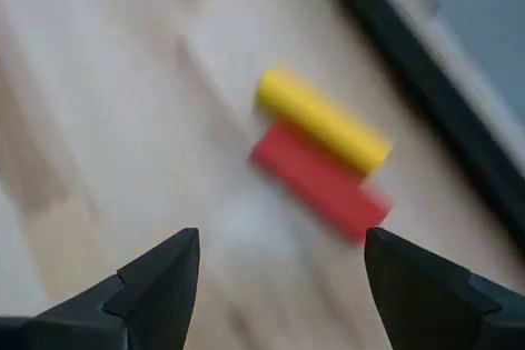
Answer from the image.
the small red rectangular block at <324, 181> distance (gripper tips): 9 cm.
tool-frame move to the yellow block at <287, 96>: Right: 1 cm / up: 3 cm / forward: 10 cm.
